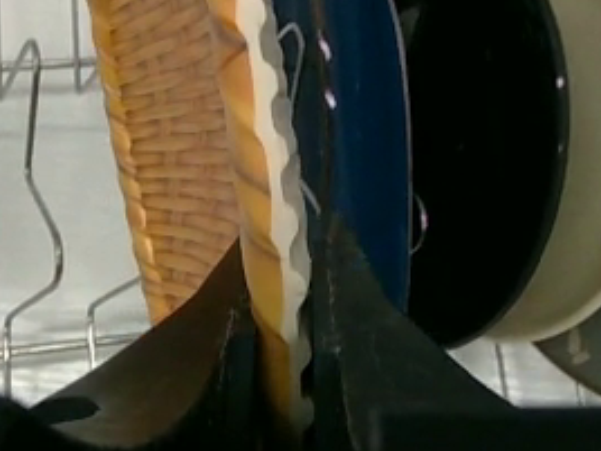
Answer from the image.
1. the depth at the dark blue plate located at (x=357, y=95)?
Looks like 8.8 inches.
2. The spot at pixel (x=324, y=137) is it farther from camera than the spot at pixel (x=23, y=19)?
No
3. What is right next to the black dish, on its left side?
A dark blue dish
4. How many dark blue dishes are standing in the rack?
One
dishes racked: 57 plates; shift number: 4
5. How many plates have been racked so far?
57 plates have been racked so far.
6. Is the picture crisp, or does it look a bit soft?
A bit soft and blurry
